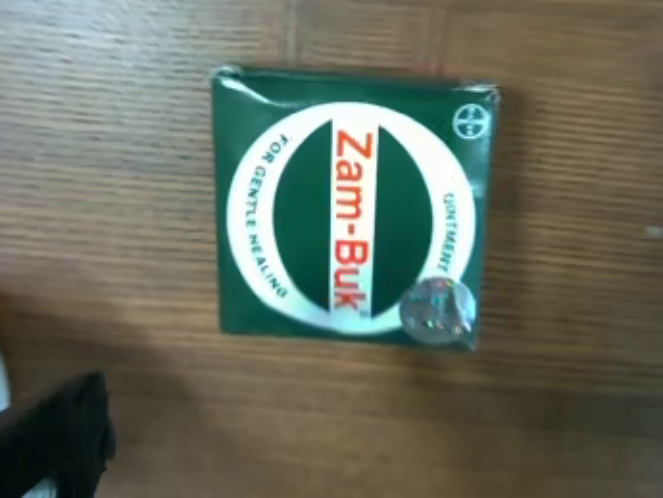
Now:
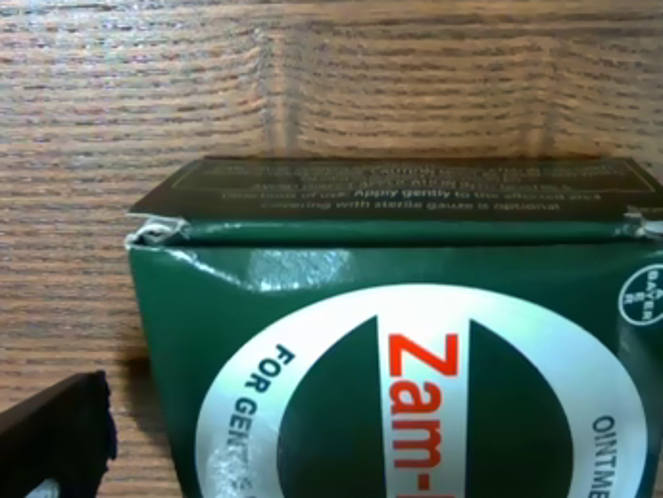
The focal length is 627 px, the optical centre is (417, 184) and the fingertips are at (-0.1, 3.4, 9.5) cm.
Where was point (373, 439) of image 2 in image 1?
[325, 196]
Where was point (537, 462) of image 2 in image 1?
[413, 219]
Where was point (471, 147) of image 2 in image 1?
[397, 67]
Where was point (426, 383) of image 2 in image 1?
[355, 162]
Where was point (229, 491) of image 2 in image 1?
[244, 229]
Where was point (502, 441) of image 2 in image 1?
[394, 202]
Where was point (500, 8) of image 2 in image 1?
out of view
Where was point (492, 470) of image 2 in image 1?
[389, 222]
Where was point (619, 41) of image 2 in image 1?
[481, 13]
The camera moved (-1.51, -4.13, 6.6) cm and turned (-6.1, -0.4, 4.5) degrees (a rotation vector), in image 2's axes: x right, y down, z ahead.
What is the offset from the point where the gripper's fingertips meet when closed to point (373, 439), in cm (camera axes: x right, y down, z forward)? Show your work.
In image 1: (325, 196)
Lens distortion: small
Corrected for the turn = (325, 196) rotated by (6.1, 0.4, -4.5) degrees = (328, 136)
Disparity in y = 136 - 439 = -303 px
Pixels from centre = 136 - 184 = -48 px
Depth = (focal length * move down - pixels from centre * move ahead) / disparity = (627 * (-4.13) - (-48) * 6.6) / (-303) = (-2589.51 - (-316.8)) / (-303) = -2272.71 / (-303) = 7.5 cm
Right of the camera = (x - centre x) * depth / focal length = (373 - 417) * 7.5 / 627 = -0.5 cm
Down from the camera = (y - centre y) * depth / focal length = (439 - 184) * 7.5 / 627 = 3.1 cm
From the fingertips = (right, down, depth) - fingertips = (-0.5, 3.1, 7.5) - (-0.1, 3.4, 9.5) = (-0.4, -0.3, -2.0) cm
Between the fingers? maybe
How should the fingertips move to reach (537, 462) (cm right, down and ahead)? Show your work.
In image 1: (413, 219)
Lens distortion: small
Corrected for the turn = (413, 219) rotated by (6.1, 0.4, -4.5) degrees = (418, 152)
Disparity in y = 152 - 462 = -310 px
Pixels from centre = 152 - 184 = -32 px
Depth = (focal length * move down - pixels from centre * move ahead) / disparity = (627 * (-4.13) - (-32) * 6.6) / (-310) = (-2589.51 - (-211.2)) / (-310) = -2378.31 / (-310) = 7.7 cm
Right of the camera = (x - centre x) * depth / focal length = (537 - 417) * 7.7 / 627 = 1.5 cm
Down from the camera = (y - centre y) * depth / focal length = (462 - 184) * 7.7 / 627 = 3.4 cm
From the fingertips = (right, down, depth) - fingertips = (1.5, 3.4, 7.7) - (-0.1, 3.4, 9.5) = (1.6, 0.0, -1.8) cm
Between the fingers? yes
